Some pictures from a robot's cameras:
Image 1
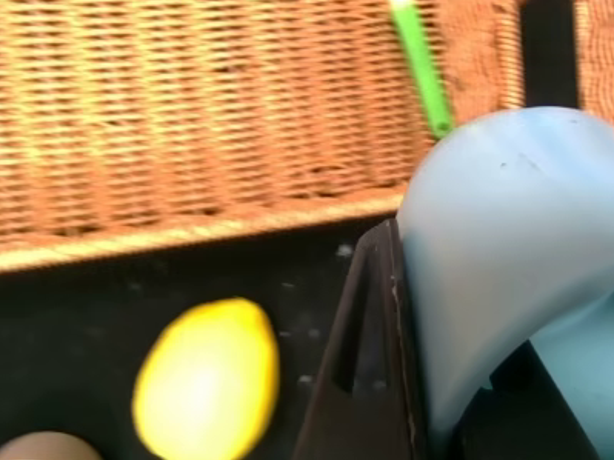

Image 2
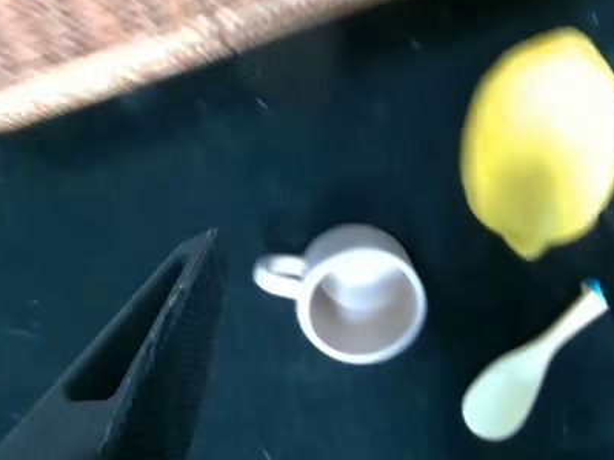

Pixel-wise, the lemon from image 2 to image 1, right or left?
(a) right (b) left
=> (b) left
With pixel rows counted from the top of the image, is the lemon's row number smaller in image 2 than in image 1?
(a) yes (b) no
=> (a) yes
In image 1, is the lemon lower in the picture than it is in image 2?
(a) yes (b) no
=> (a) yes
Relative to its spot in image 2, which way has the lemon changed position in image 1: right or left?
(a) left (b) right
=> (a) left
